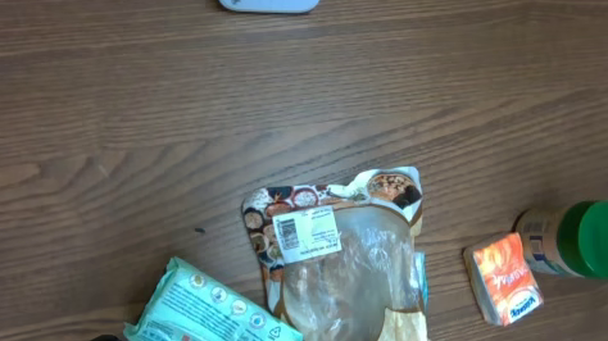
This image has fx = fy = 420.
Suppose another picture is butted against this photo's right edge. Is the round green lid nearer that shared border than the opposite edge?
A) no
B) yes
B
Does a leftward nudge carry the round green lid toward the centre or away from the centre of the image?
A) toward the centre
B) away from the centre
A
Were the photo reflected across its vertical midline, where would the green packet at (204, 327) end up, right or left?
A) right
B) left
A
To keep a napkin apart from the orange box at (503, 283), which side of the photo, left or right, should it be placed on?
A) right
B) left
B
